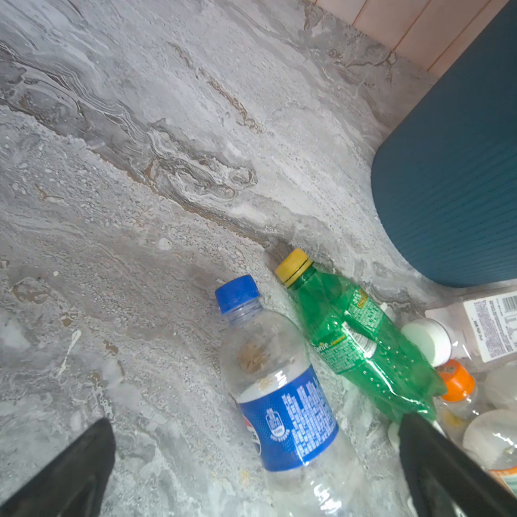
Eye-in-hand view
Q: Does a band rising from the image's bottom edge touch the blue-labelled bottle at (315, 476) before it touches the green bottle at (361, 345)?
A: yes
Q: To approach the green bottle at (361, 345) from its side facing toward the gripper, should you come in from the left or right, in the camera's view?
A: left
